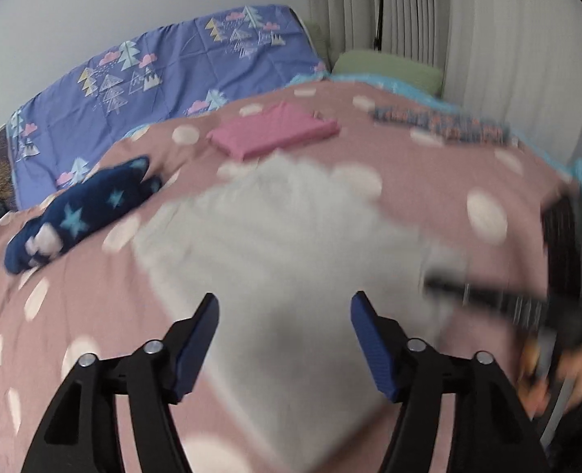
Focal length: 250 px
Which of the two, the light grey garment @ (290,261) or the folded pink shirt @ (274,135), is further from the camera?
folded pink shirt

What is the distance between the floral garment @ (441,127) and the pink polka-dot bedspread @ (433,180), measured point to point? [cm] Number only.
14.5

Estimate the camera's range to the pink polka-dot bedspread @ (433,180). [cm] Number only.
29.3

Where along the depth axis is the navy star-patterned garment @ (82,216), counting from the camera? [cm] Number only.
30.6

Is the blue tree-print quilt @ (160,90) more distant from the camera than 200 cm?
no

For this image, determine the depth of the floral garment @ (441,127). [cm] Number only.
34.9

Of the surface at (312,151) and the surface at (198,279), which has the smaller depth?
surface at (198,279)

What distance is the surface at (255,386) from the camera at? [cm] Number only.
16.3

